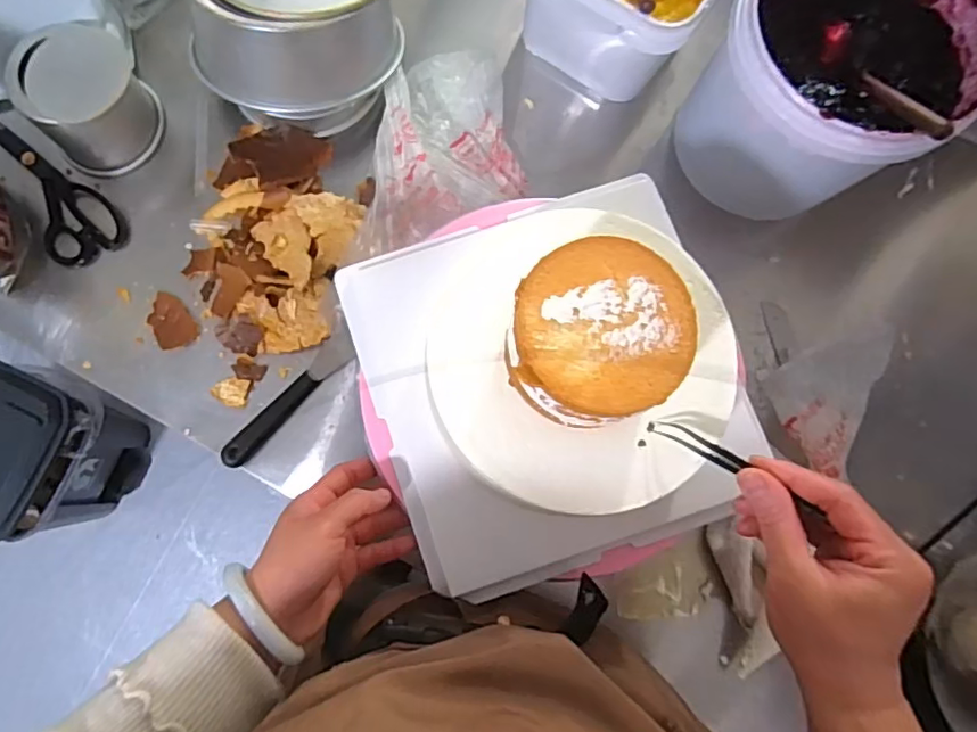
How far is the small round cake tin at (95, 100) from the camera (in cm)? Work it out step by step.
Opposite edges: (21, 40), (148, 159)
Real span ≈ 16.8 cm
Apparent span = √((148 - 21)² + (159 - 40)²) = 174 px
Focal length ≈ 660 px
Distance = focal length · real span / apparent span = 660 · 16.8 / 174 = 63.7 cm
